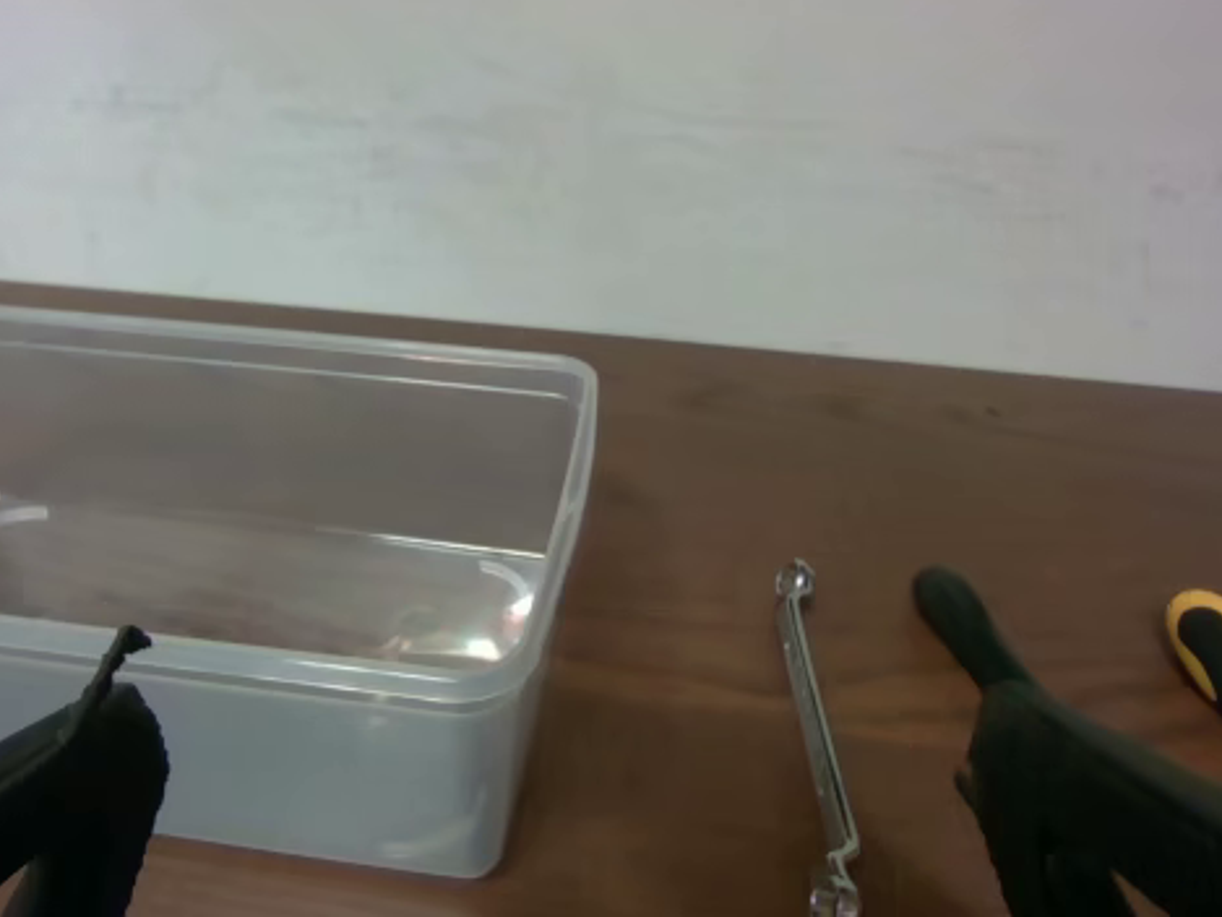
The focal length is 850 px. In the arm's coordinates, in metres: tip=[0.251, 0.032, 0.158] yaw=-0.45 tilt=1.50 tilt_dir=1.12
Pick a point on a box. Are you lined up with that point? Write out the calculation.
Box: pixel (29, 478)
Going straight down, the gripper lands: below the picture
Error right in the picture ≈ -0.254 m
Error up in the picture ≈ 0.275 m
Picture right, in the arm's axes = (cos(yaw), sin(yaw)) = (cos(-0.45), sin(-0.45)) = (0.900, -0.435)
Picture up, in the arm's axes = (-sin(yaw), cos(yaw)) = (0.435, 0.900)
Move = error right × picture right + error up × picture up = -0.254 × (0.900, -0.435) + 0.275 × (0.435, 0.900) = (-0.109, 0.358) m
New position = tip + move = (0.251, 0.032) + (-0.109, 0.358) = (0.142, 0.390) m
Length of the move = √((-0.109)² + 0.358²) = 0.374 m
Lined up (within 0.02 m)? 0.374 ≥ 0.02, so no
